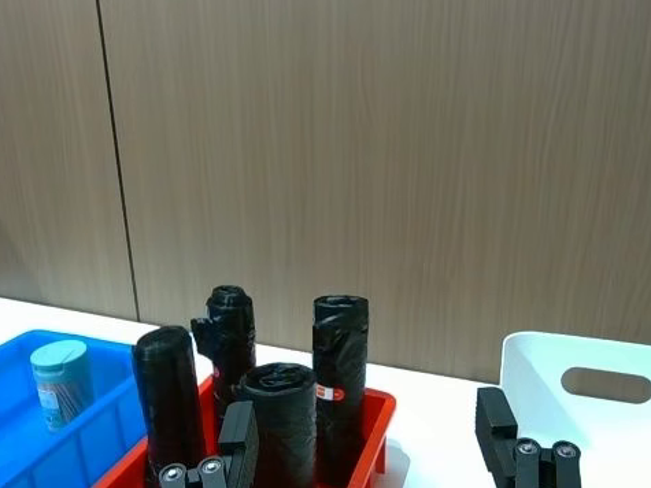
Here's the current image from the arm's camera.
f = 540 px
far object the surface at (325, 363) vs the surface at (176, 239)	the surface at (176, 239)
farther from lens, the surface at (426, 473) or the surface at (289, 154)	the surface at (289, 154)
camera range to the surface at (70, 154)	727 mm
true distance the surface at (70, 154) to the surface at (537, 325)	623 mm
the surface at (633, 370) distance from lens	462 mm
